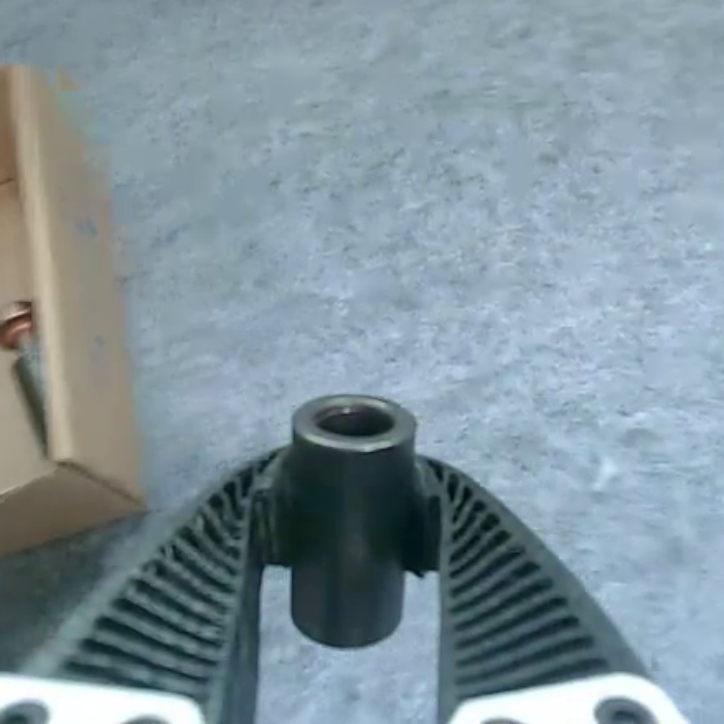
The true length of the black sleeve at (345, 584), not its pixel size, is four centimetres.
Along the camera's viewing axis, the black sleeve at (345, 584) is eleven centimetres out.
